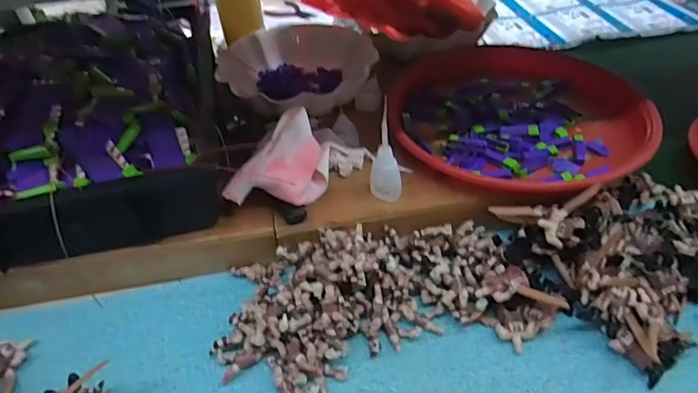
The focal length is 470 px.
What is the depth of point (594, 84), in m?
0.584
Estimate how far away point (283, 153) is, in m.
0.478
